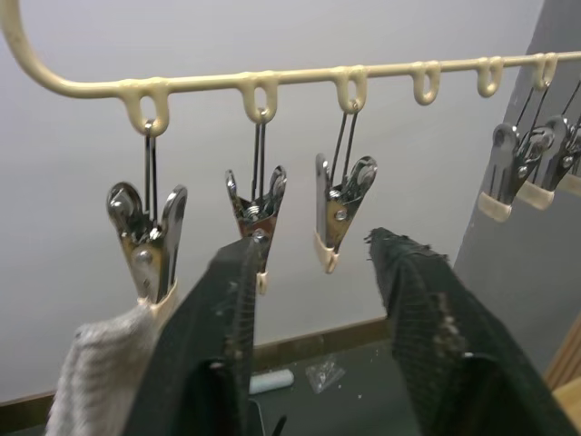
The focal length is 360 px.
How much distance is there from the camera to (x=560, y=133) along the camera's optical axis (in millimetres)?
219

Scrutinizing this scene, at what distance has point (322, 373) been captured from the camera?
3.618ft

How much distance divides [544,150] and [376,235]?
0.186 meters

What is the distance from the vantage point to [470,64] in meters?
0.205

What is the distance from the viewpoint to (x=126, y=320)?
0.118 metres

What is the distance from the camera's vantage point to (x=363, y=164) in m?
0.234

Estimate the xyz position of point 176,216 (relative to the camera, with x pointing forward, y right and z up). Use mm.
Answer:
(187, -59, 0)

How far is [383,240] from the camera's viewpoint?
95mm

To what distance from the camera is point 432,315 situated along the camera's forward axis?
2.59 inches

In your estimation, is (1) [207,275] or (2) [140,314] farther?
(2) [140,314]

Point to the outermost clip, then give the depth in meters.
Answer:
[146,232], 0.172 meters

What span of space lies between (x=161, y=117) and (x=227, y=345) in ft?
0.470

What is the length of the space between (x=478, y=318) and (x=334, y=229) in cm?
19.5

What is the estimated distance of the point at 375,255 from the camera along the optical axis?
96mm

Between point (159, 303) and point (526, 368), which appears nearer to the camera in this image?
point (526, 368)

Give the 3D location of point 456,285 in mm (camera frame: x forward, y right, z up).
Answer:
(73, 34, -14)

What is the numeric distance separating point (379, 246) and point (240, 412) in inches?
2.07
